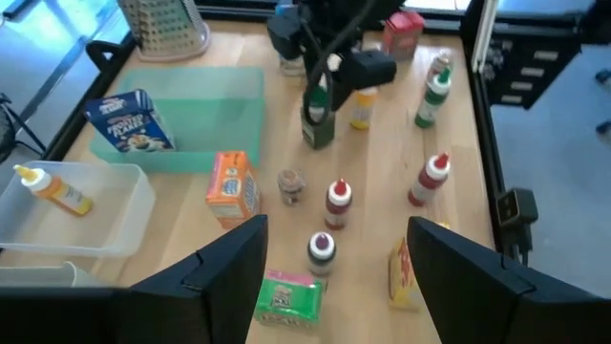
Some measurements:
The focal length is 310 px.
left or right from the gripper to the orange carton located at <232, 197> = Left.
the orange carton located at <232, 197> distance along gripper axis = 225 millimeters.
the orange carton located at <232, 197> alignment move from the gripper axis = Left 97 millimeters; down 88 millimeters.
